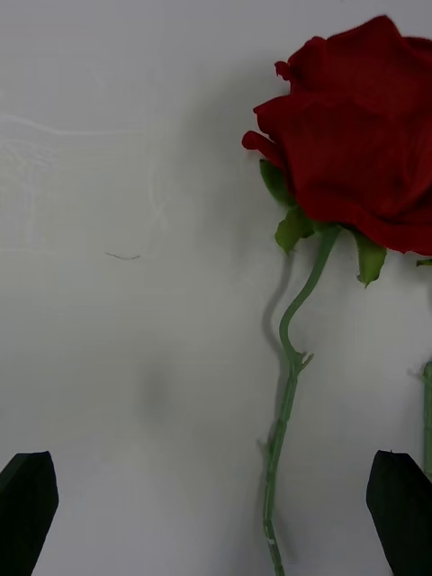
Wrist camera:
Seen from the camera, the surface at (314, 520) lies at a depth of 22.9 cm.
From the lens, the surface at (229, 66) is about 15.3 cm away.
The surface at (205, 188) lies at roughly 16.5 cm from the camera.
